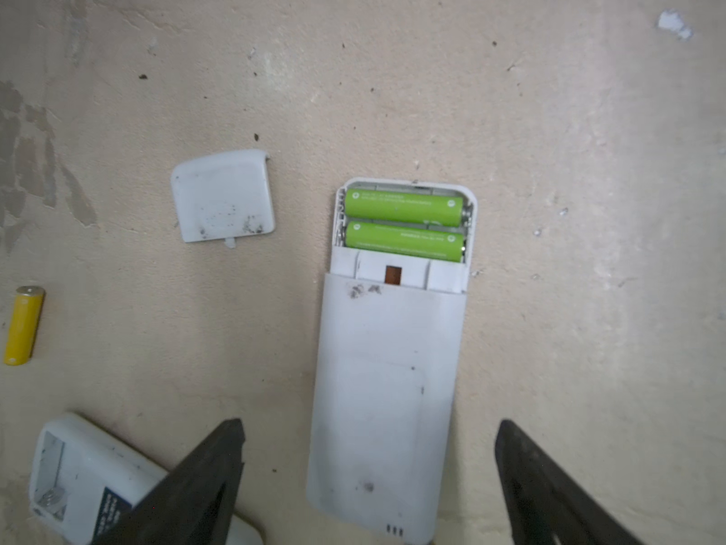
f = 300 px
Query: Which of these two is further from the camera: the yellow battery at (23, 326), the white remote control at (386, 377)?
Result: the yellow battery
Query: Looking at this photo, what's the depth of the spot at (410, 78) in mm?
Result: 116 mm
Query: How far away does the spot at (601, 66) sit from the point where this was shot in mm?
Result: 101 mm
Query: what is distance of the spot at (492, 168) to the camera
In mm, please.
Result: 113 mm
